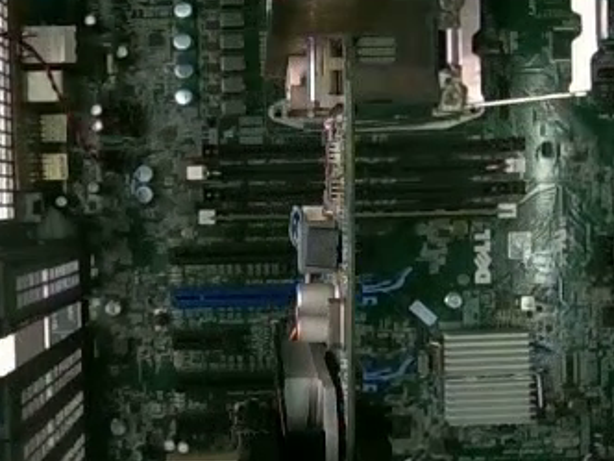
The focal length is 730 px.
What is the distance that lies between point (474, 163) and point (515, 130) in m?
0.026

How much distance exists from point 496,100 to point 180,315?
0.178 metres

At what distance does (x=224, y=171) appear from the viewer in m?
0.346

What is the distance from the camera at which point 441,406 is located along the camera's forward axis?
35.9 cm

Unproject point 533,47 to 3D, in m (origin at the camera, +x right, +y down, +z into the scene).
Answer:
(0.109, -0.088, 0.354)

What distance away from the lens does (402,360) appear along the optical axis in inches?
14.06

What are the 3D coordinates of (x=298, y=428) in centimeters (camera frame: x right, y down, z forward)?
(-0.2, 3.9, 14.3)

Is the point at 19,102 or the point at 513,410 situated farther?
the point at 513,410

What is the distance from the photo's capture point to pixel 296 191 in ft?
1.149

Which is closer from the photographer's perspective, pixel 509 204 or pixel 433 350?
pixel 509 204

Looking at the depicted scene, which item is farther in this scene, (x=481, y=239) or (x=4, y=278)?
(x=481, y=239)

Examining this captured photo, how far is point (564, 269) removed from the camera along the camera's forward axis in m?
0.358

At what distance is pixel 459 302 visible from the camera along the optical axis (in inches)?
14.00

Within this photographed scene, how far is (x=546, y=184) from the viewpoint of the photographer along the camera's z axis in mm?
357

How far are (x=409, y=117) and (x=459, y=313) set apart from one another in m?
0.098

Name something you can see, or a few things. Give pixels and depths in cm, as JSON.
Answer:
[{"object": "gpu", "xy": [324, 321], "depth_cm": 15.4}]

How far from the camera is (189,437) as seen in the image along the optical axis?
1.161 feet

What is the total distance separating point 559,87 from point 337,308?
249mm
